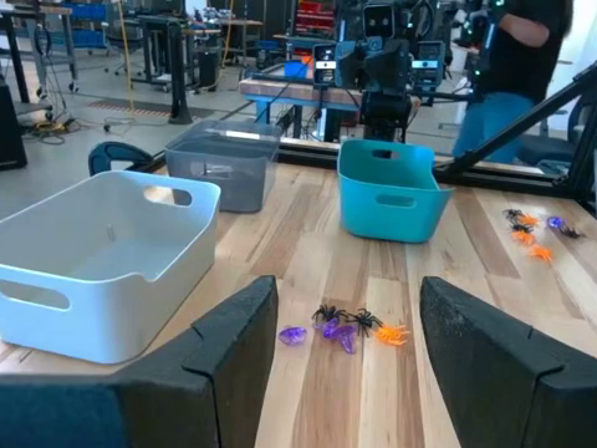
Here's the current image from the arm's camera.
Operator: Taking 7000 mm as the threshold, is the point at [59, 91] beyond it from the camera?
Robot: no
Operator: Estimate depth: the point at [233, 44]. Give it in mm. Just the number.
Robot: 4813
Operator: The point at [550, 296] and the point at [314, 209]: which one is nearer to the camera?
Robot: point at [550, 296]
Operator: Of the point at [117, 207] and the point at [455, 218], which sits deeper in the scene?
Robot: point at [455, 218]
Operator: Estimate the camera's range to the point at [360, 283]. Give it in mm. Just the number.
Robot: 425
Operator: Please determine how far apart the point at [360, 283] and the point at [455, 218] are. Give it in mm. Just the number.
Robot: 249
